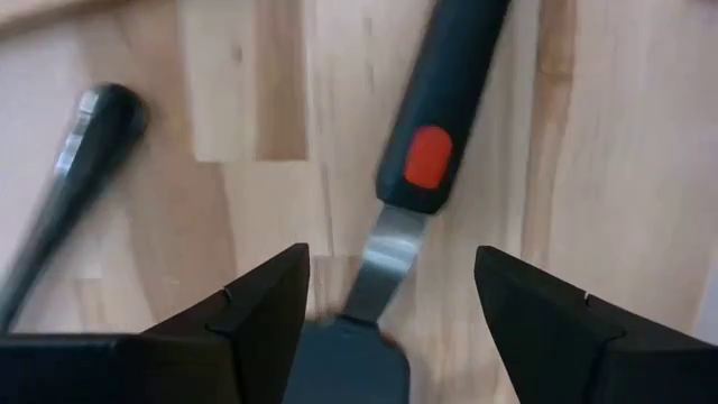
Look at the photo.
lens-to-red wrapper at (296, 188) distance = Can't see any red wrapper.
black spatula pixel = (417, 125)
distance from camera to the spot at (371, 274) = 0.168 meters.
